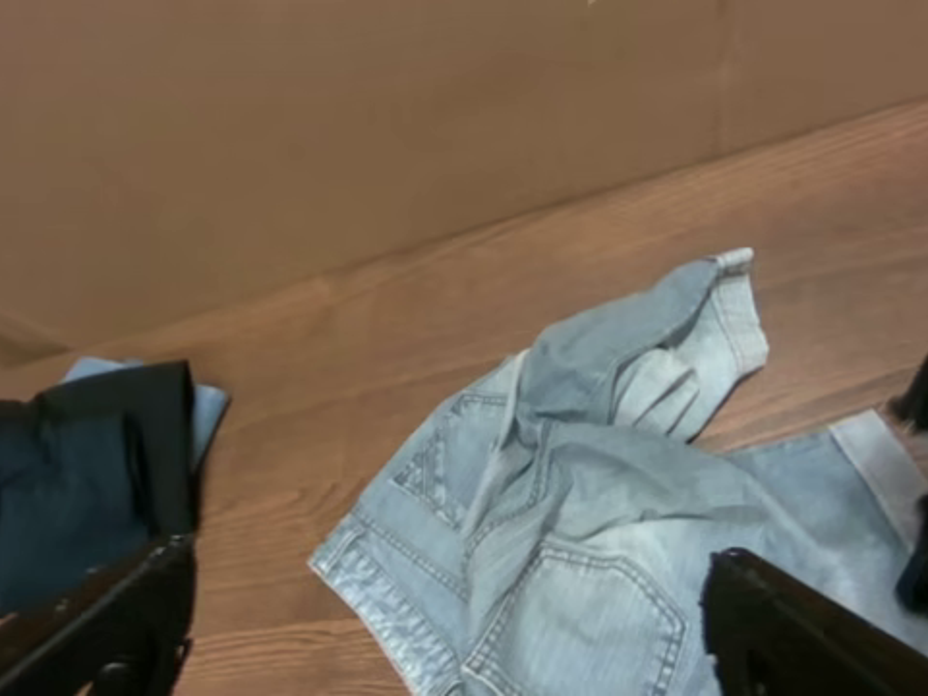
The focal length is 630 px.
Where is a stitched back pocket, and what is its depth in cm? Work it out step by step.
Position in the image: (582, 637)
Edge pixels: (496, 615), (681, 645)
Apparent span = √((681 - 496)² + (645 - 615)²) = 187 px
True span ≈ 12.5 cm
Distance from the camera = focal length × true span / apparent span = 630 × 12.5 / 187 = 42.1 cm
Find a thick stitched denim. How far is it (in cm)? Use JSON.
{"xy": [515, 557], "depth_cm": 43.1}
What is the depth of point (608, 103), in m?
0.558
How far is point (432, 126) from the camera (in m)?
0.563
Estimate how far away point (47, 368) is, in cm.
83.1
